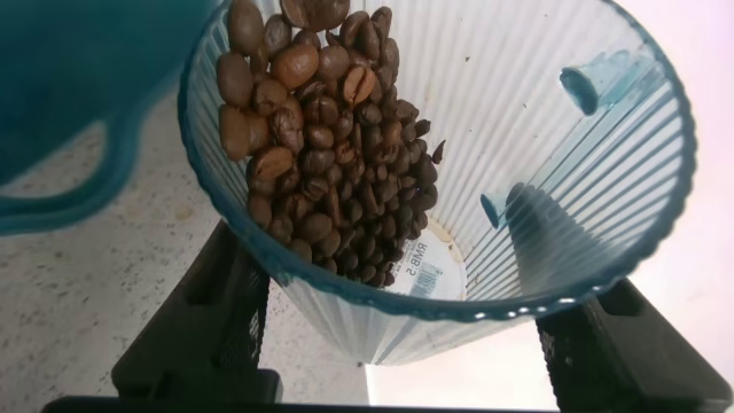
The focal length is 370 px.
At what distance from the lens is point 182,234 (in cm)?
23.6

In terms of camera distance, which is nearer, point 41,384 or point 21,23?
point 21,23

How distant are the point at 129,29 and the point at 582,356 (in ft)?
0.585

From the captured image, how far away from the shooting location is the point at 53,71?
0.422ft

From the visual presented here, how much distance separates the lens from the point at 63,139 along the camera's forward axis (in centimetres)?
11.0

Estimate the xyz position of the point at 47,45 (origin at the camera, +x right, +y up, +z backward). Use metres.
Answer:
(-0.117, 0.061, -0.136)

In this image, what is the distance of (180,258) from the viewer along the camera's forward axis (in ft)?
0.777

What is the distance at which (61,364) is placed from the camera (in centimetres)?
18.2

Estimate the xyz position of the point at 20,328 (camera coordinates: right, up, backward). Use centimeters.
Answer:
(-15.4, -5.3, -16.5)

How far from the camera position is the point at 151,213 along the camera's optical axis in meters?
0.215

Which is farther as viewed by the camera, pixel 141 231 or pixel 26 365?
pixel 141 231

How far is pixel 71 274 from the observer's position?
18.1cm

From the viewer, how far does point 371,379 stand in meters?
0.561

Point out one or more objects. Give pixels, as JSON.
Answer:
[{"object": "ribbed blue-grey cup", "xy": [460, 172]}]

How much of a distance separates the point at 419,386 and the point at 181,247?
16.38 inches

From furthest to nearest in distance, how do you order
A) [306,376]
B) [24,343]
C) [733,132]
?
[306,376], [733,132], [24,343]

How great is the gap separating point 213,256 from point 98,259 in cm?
14.8
